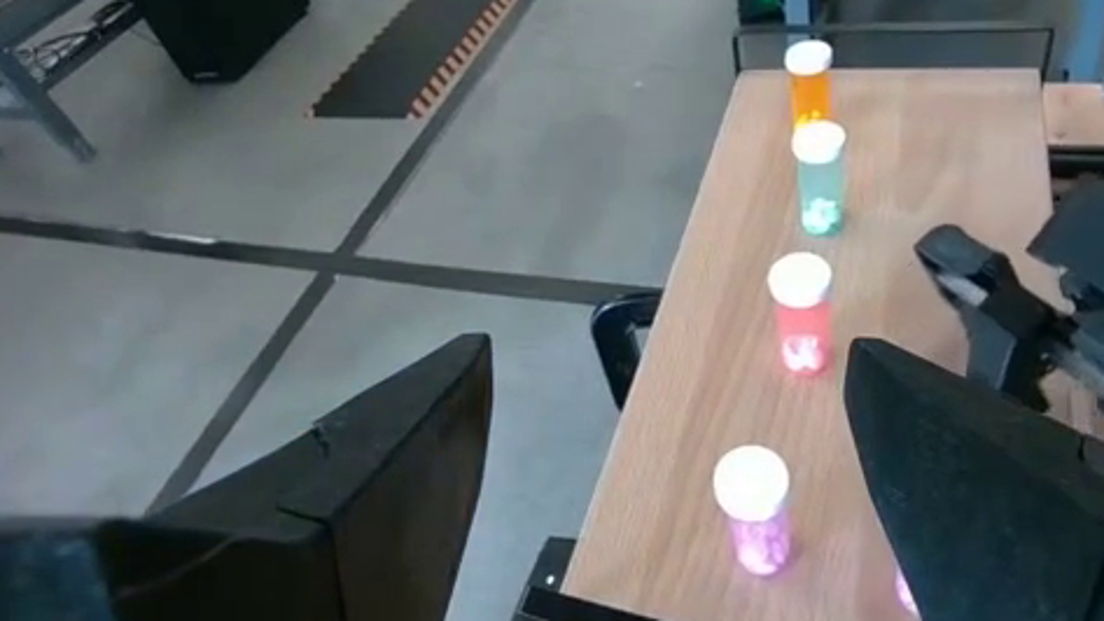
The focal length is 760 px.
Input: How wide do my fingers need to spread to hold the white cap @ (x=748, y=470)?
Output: 2.5 cm.
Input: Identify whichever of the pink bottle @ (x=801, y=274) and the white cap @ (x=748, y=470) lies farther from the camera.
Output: The pink bottle.
